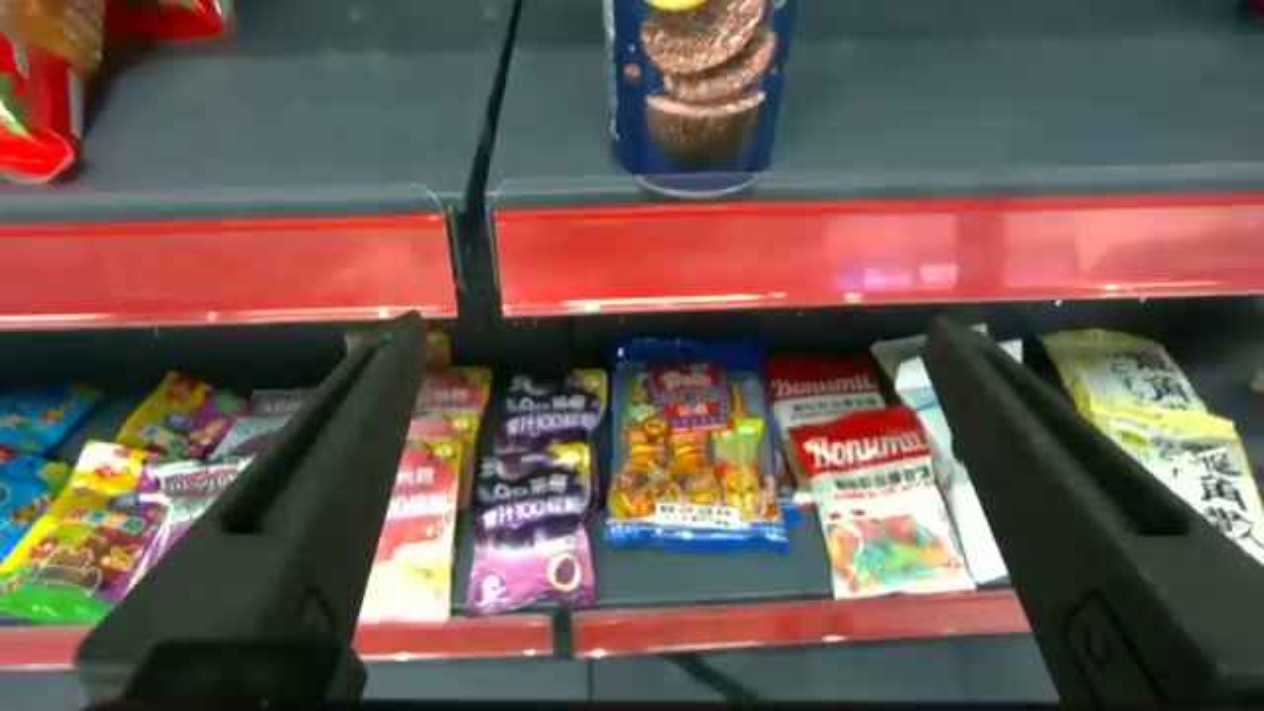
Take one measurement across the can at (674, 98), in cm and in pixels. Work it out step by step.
Actual span ≈ 6.0 cm
Edge pixels: (611, 98), (781, 98)
Span in pixels = 781 − 611 = 170 px
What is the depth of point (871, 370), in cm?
71.4
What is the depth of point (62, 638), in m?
0.564
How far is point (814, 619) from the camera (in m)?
0.569
